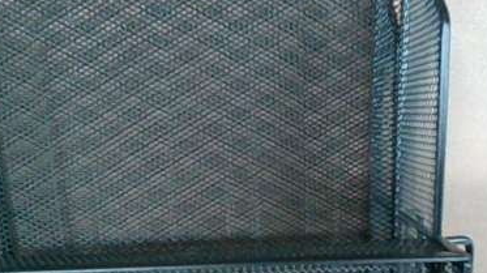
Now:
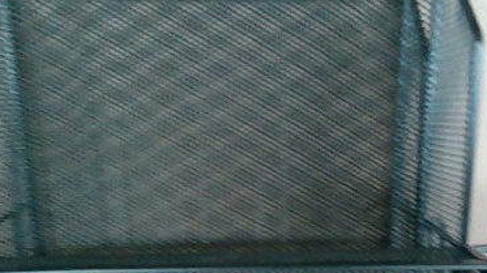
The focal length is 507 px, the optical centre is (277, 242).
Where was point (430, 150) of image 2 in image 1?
[403, 139]
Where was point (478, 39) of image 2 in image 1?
[445, 20]
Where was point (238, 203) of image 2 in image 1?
[211, 198]
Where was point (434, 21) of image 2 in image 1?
[403, 3]
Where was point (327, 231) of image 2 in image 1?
[304, 226]
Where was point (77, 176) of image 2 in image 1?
[44, 175]
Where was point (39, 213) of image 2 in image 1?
[5, 212]
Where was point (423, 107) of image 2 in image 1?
[396, 95]
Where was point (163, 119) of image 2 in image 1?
[131, 113]
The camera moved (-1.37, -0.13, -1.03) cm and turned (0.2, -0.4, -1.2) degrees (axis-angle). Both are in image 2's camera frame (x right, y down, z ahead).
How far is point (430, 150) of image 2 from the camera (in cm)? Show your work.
Match in image 1: (403, 139)
Lens distortion: small
Corrected for the turn = (403, 139) rotated by (-0.2, 0.4, 1.2) degrees = (409, 143)
Disparity in x = 409 - 430 = -21 px
Pixels from centre = 409 - 277 = 132 px
Depth = (focal length * move right - pixels from centre * move ahead) / disparity = (507 * (-1.37) - 132 * (-1.03)) / (-21) = (-694.59 - (-135.96)) / (-21) = -558.63 / (-21) = 26.6 cm
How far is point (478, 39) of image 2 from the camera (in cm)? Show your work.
Match in image 1: (445, 20)
Lens distortion: small
Corrected for the turn = (445, 20) rotated by (-0.2, 0.4, 1.2) degrees = (453, 25)
Disparity in x = 453 - 478 = -25 px
Pixels from centre = 453 - 277 = 176 px
Depth = (focal length * move right - pixels from centre * move ahead) / disparity = (507 * (-1.37) - 176 * (-1.03)) / (-25) = (-694.59 - (-181.28)) / (-25) = -513.31 / (-25) = 20.5 cm
